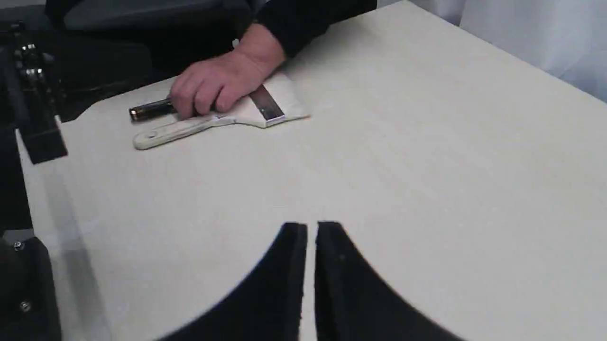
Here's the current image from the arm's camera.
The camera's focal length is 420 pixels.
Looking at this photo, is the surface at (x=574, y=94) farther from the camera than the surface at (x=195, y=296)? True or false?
True.
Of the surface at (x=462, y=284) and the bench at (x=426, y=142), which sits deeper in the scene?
The bench at (x=426, y=142), I'd say.
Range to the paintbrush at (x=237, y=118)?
The paintbrush at (x=237, y=118) sits about 57.9 cm away.
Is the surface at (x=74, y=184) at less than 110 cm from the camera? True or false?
True.
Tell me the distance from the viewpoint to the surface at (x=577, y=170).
Estimated at 50.6 cm.
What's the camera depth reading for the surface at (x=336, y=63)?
The surface at (x=336, y=63) sits about 70.1 cm away.
